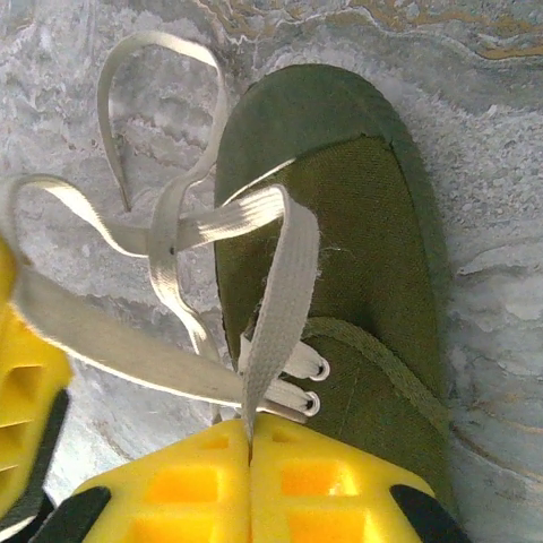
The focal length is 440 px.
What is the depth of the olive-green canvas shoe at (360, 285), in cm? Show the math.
True span ~ 16.7 cm
Edge pixels: (274, 73), (451, 508)
Span in the image = sqrt((451 - 274)**2 + (508 - 73)**2) = 470 px
Distance from the camera = focal length * true span / span in the image = 440 * 16.7 / 470 = 15.6 cm
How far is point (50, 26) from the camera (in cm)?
34.2
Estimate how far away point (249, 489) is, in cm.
6.4
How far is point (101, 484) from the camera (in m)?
0.07
